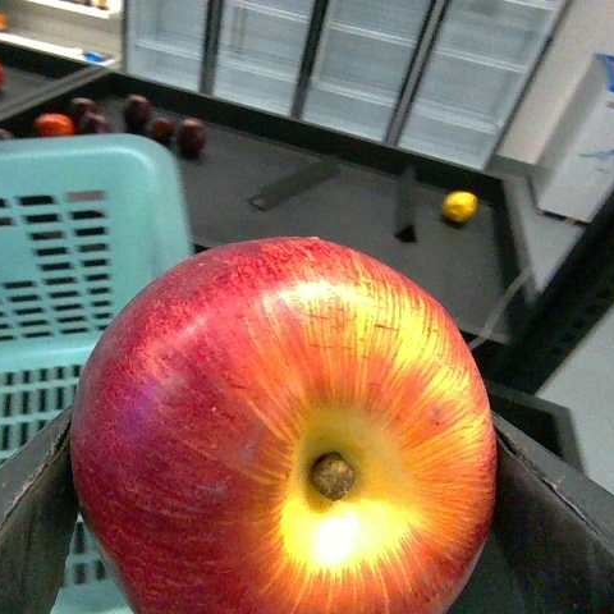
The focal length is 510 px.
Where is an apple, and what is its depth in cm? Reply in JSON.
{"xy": [251, 385], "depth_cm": 7.0}
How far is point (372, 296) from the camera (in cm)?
7.8
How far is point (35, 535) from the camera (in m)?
0.077
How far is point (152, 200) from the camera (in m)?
0.294
